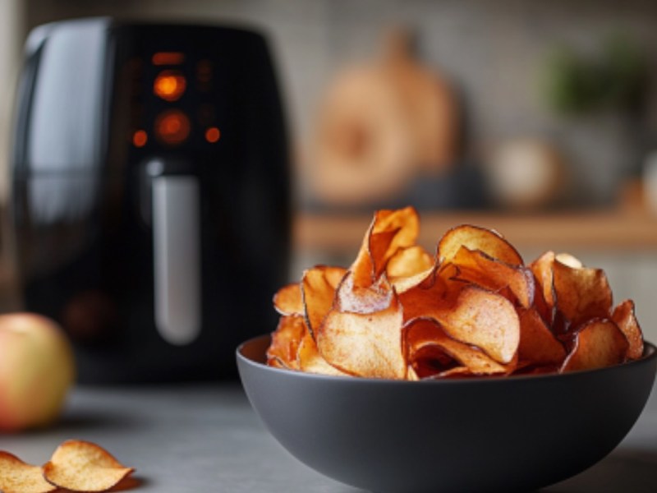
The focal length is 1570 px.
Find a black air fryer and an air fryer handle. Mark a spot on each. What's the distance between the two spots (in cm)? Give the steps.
Black air fryer: pixel (151, 193), depth ~ 122.0 cm
Air fryer handle: pixel (176, 258), depth ~ 121.6 cm
Difference across the image ~ 5.4 cm
Depth difference = 122.0 - 121.6 = 0.4 cm
Straight-line distance = sqrt(difference across the image**2 + depth difference**2) = sqrt(5.4**2 + 0.4**2) = 5.4 cm
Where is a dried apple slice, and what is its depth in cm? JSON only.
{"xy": [480, 321], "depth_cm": 83.2}
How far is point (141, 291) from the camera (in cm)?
121.6
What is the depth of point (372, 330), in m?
0.82
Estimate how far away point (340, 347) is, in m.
0.83
